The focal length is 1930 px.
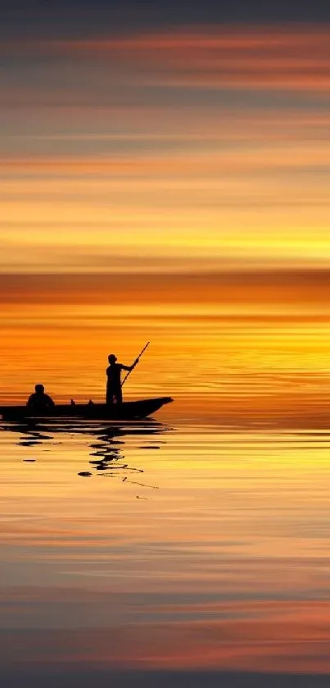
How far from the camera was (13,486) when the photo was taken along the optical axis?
92.7 feet

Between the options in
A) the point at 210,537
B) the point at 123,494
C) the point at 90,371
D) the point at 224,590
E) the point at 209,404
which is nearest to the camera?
the point at 224,590

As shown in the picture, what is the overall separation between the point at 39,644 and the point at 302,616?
2593 mm

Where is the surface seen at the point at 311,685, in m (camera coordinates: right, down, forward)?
(1.15, 2.68, 15.22)

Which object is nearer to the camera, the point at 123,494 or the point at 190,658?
the point at 190,658

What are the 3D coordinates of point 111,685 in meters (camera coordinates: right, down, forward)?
(-0.42, 2.69, 15.26)

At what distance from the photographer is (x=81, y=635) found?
55.5 feet

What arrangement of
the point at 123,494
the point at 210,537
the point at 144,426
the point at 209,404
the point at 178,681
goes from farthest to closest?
1. the point at 209,404
2. the point at 144,426
3. the point at 123,494
4. the point at 210,537
5. the point at 178,681

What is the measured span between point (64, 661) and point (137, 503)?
10.1 metres

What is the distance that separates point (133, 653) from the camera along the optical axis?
16.3 metres

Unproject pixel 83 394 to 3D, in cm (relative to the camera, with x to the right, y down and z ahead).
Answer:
(-236, 145, 5622)

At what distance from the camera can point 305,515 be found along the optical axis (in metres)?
24.5

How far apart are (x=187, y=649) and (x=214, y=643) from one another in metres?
0.35

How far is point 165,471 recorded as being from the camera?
3070 cm

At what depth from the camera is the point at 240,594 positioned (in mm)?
18781

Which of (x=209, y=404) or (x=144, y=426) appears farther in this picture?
(x=209, y=404)

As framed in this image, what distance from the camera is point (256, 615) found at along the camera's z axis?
17.8 meters

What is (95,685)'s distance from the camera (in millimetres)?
15258

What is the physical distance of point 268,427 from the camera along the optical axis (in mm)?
40375

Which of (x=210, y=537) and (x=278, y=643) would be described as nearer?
(x=278, y=643)

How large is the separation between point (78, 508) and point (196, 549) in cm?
412

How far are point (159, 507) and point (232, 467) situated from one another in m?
5.59

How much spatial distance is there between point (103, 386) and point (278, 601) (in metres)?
41.9
